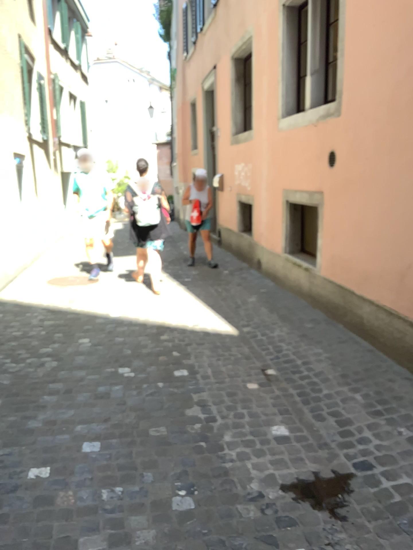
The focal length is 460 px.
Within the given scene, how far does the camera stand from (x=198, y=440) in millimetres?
2508

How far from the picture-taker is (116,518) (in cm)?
192

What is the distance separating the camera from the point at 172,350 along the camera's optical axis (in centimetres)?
383

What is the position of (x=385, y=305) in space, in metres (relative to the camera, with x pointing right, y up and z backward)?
(1.32, -0.24, -3.43)

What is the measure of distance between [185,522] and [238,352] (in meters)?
1.95

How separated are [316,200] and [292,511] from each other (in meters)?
3.22

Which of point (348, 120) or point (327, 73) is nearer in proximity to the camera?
point (348, 120)

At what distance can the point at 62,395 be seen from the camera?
297 centimetres

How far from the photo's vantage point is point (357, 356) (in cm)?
349

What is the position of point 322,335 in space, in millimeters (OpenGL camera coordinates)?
(993, -533, -3992)

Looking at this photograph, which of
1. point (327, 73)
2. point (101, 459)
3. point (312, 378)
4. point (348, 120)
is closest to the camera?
point (101, 459)

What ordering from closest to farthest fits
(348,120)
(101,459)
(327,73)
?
(101,459) → (348,120) → (327,73)

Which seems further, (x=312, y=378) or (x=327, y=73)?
(x=327, y=73)

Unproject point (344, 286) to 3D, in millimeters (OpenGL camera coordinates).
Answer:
(1219, -110, -4129)

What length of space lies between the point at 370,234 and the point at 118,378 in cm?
219

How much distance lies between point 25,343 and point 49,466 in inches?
71.2

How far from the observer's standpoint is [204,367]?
3.50 metres

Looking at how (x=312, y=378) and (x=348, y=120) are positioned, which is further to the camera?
(x=348, y=120)

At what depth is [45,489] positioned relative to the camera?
2.07 m

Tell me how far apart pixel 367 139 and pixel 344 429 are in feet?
7.18

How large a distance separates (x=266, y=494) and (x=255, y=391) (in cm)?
103

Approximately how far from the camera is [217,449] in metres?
2.43

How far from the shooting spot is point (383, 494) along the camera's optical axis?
209 cm
